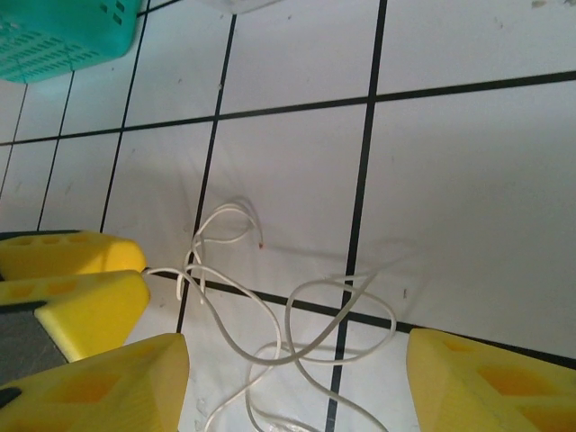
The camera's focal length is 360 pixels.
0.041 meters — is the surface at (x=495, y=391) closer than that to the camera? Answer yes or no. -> no
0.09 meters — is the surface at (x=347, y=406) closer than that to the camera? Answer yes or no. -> no
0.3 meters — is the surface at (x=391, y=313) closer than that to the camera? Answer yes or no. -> yes
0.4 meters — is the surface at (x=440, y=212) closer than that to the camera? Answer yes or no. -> yes
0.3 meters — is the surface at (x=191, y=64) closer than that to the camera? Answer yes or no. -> yes
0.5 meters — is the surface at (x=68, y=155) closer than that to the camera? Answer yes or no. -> yes
